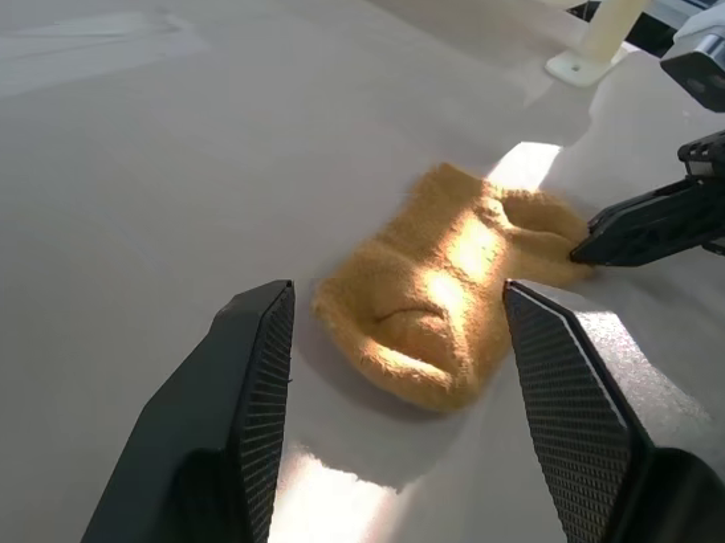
Euclidean distance pixel x=677, y=293 to the sock @ x=443, y=298 - 148 millimetres.
3D distance between pixel x=598, y=416 and pixel x=624, y=217 - 208 millimetres.
pixel x=318, y=522 distance to camera - 142 millimetres.
the sock @ x=443, y=298 z-depth - 200 millimetres.
